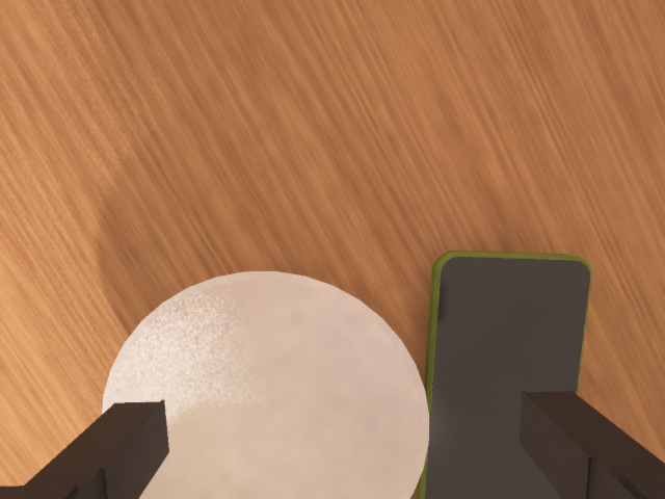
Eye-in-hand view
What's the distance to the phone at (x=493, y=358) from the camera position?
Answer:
Around 16 cm.
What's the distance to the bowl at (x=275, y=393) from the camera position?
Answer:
Around 16 cm.
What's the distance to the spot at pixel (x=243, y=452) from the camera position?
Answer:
Around 17 cm.
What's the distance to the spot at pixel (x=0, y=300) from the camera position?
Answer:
Around 16 cm.
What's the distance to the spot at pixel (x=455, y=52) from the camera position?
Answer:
Around 15 cm.
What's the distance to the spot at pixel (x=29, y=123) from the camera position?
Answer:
Around 15 cm.
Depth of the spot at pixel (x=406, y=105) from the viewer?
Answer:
Around 15 cm.
